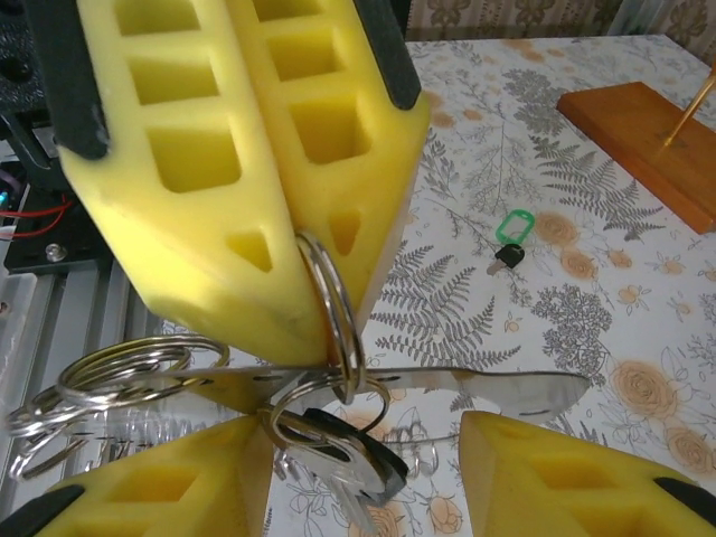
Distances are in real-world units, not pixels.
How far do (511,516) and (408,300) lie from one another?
0.26 meters

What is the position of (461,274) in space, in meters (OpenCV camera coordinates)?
(0.078, 0.005, 0.339)

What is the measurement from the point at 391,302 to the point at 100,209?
272 mm

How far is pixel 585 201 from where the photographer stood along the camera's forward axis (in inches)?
15.86

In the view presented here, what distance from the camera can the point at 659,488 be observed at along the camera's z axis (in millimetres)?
60

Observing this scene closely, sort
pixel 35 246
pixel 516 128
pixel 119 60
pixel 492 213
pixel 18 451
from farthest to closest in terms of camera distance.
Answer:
pixel 516 128 > pixel 492 213 > pixel 35 246 > pixel 18 451 > pixel 119 60

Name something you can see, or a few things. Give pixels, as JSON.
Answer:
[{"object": "keyring", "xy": [339, 308]}]

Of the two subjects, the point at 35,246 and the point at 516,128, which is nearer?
the point at 35,246

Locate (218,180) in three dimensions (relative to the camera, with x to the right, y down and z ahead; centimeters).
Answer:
(-2.0, -1.2, 6.2)

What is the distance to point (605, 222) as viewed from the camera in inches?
15.23

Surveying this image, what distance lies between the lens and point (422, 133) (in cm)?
6.5

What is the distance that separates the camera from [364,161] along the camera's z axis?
6.1cm

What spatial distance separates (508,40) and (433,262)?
43.6cm

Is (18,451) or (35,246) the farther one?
(35,246)

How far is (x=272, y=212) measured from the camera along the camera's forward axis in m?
0.06

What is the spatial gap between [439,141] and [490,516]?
415 mm

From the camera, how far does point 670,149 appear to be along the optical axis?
43.6 cm

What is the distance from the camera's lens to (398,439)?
0.26 meters
